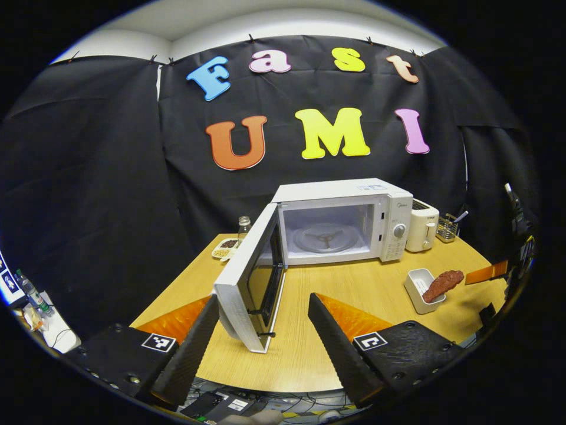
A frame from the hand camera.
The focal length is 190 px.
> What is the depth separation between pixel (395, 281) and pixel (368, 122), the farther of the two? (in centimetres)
Looks like 37.3 centimeters.
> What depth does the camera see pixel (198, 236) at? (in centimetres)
It's roughly 93.5 centimeters from the lens.
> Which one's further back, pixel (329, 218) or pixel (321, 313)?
That would be pixel (329, 218).
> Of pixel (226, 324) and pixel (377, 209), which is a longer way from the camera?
The more distant is pixel (377, 209).
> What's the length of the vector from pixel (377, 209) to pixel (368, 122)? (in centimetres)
I get 62.5 centimeters.
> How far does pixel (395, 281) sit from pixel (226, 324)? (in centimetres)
About 44.0 centimeters.
